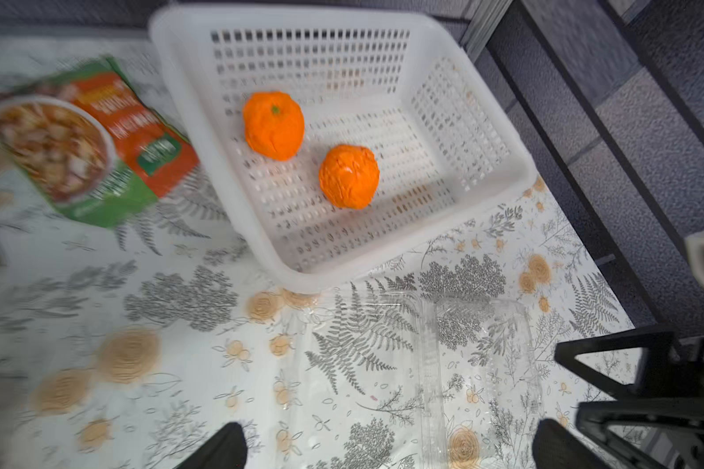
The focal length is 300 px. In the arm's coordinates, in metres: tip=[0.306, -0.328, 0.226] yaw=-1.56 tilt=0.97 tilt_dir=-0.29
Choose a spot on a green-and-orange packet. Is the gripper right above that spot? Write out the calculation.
Green-and-orange packet: pixel (86, 137)
Spot straight below the gripper: (296, 421)
Error right in the picture ≈ -0.216 m
Error up in the picture ≈ 0.219 m
Picture right, in the arm's axes = (cos(yaw), sin(yaw)) = (cos(-1.56), sin(-1.56)) = (0.011, -1.000)
Picture up, in the arm's axes = (-sin(yaw), cos(yaw)) = (1.000, 0.011)
Move = error right × picture right + error up × picture up = -0.216 × (0.011, -1.000) + 0.219 × (1.000, 0.011) = (0.217, 0.218) m
Target = tip + move = (0.306, -0.328) + (0.217, 0.218) = (0.523, -0.110) m
Distance to move = √(0.217² + 0.218²) = 0.308 m
Lined up (within 0.02 m)? 0.308 ≥ 0.02, so no
